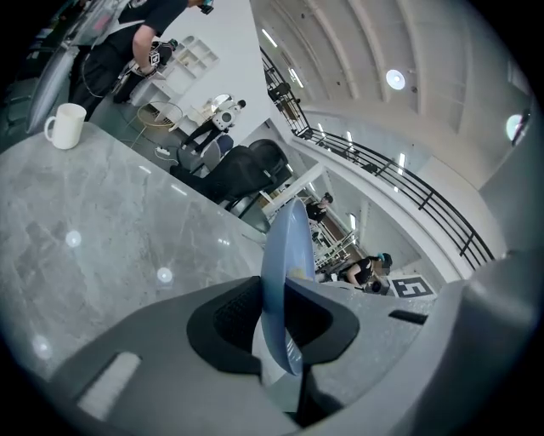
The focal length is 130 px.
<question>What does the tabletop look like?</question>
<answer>It is a shiny grey surface with a marble-like pattern.</answer>
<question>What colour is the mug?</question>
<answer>The mug is white.</answer>
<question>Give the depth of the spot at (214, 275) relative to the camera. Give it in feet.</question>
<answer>1.1 feet</answer>
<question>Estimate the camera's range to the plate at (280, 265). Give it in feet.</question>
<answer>0.3 feet</answer>
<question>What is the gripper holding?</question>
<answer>A blue plate or shallow dish</answer>
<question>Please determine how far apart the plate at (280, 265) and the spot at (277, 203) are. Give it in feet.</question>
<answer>12.4 feet</answer>
